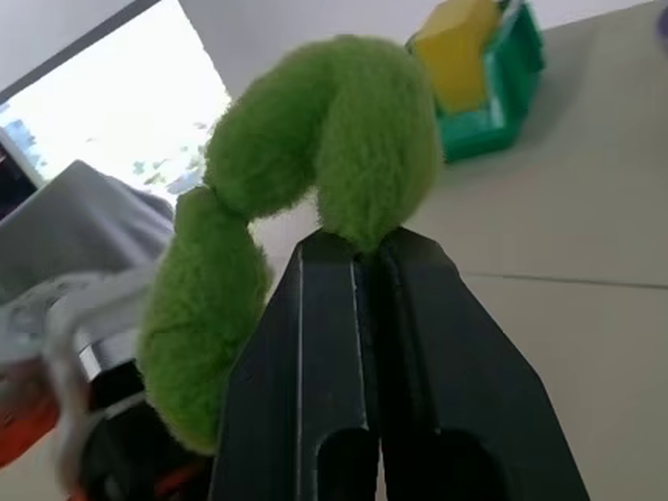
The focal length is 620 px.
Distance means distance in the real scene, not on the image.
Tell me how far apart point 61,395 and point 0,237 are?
2.780 ft

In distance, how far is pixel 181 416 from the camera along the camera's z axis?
10.3 cm

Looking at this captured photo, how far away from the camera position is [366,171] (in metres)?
0.09

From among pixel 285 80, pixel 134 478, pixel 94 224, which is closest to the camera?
pixel 285 80

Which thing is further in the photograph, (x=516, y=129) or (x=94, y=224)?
(x=94, y=224)

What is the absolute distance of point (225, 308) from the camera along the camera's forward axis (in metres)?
0.10

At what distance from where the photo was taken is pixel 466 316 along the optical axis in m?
0.07

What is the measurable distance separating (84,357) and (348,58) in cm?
15.8

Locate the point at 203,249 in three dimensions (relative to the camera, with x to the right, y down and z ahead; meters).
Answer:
(-0.023, 0.000, 0.107)

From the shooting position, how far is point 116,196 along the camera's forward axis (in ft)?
3.61

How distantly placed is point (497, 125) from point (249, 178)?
0.41m

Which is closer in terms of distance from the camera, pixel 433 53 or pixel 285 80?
pixel 285 80

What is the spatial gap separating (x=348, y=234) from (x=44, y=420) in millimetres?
225

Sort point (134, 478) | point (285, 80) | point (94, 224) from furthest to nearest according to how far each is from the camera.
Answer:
1. point (94, 224)
2. point (134, 478)
3. point (285, 80)

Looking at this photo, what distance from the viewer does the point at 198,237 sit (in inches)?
4.24

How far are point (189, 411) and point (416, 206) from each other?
0.05 metres

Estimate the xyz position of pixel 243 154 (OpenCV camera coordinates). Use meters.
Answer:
(-0.016, -0.017, 0.106)

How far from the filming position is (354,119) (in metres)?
0.09

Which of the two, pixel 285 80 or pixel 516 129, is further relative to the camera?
pixel 516 129

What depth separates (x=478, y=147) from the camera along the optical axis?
0.50 m

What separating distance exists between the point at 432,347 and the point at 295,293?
0.02m

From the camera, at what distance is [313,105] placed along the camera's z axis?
0.10 m

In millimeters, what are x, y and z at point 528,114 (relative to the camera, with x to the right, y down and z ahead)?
(168, -118, 533)
